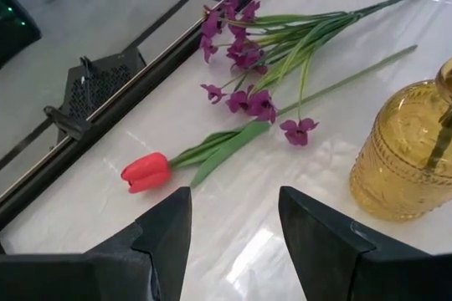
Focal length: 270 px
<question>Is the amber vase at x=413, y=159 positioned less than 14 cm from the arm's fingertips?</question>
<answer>yes</answer>
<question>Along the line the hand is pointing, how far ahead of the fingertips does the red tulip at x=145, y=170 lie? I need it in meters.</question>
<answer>It's 0.145 m.</answer>
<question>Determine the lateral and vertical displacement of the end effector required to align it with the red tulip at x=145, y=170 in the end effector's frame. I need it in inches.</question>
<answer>The gripper should go 2.9 in left and 2.0 in down.</answer>
